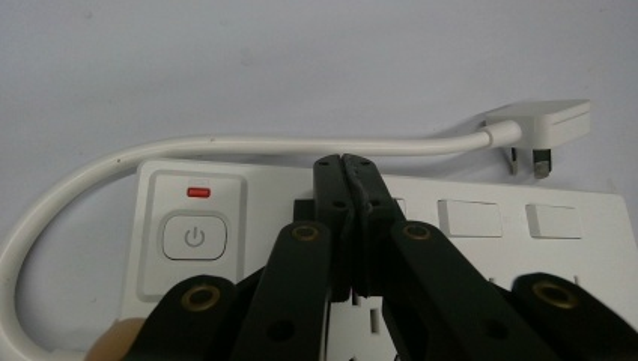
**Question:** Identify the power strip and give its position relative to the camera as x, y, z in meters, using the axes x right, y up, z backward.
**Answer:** (-0.032, -0.009, -0.101)

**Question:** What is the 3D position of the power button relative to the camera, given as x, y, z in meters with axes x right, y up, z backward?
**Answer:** (-0.037, -0.018, -0.097)

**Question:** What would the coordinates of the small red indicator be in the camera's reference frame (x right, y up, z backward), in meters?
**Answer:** (-0.038, -0.003, -0.101)

